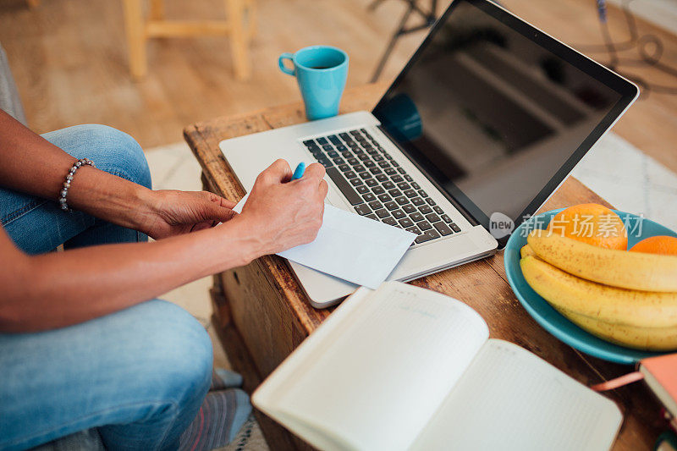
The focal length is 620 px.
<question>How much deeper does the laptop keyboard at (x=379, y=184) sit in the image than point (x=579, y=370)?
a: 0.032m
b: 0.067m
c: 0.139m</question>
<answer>c</answer>
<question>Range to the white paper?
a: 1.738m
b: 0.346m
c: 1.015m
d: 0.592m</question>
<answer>d</answer>
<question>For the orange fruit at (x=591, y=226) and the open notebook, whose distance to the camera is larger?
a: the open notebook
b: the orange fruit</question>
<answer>b</answer>
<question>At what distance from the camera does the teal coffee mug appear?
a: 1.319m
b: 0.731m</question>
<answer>b</answer>
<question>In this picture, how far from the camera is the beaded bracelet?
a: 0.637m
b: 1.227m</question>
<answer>a</answer>
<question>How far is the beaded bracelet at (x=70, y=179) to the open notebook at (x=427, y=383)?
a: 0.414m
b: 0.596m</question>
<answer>a</answer>
